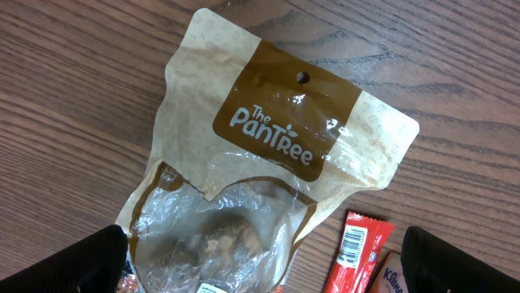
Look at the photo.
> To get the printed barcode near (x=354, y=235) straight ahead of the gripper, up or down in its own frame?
Down
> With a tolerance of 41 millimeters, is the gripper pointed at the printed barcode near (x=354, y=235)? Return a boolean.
False
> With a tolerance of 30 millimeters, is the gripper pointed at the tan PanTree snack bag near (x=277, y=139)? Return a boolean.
True
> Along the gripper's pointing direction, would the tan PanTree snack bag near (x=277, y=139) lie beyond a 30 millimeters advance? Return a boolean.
True
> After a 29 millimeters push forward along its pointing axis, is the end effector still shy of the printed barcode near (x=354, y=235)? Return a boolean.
True
